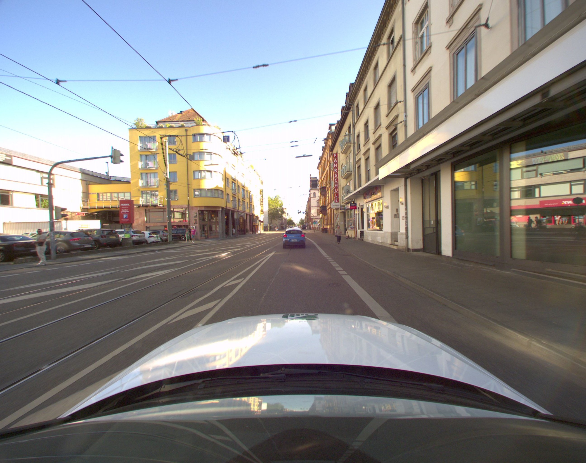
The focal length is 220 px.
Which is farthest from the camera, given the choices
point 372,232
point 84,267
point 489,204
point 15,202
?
point 489,204

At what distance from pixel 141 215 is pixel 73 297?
3370 centimetres

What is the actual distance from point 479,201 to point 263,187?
57829 millimetres

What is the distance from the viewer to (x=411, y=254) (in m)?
9.99

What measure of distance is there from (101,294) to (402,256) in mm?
10322

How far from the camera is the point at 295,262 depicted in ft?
31.3

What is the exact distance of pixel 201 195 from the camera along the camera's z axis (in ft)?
108

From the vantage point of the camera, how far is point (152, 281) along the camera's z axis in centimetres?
659

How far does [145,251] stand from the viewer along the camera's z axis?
16.9 meters

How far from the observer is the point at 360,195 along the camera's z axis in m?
19.6

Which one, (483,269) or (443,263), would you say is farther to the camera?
(443,263)

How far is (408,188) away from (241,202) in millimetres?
40080

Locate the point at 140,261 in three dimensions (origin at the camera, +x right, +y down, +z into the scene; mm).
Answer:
(-7811, 1560, 10959)

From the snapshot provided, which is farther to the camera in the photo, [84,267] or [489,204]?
[489,204]

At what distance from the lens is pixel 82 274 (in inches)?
316

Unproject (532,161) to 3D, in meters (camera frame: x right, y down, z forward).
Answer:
(8.65, -2.51, 8.06)

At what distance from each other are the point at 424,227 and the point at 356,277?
19.4 feet

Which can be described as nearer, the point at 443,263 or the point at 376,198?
the point at 443,263

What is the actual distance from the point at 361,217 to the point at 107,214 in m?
42.0

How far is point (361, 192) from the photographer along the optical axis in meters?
18.3

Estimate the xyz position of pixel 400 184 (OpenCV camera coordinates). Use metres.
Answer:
(5.54, -2.42, 11.78)

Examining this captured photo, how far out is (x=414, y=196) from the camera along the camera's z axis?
1079 centimetres

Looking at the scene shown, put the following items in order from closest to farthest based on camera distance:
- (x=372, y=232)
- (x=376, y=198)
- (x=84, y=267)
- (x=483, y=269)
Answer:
(x=483, y=269)
(x=84, y=267)
(x=376, y=198)
(x=372, y=232)
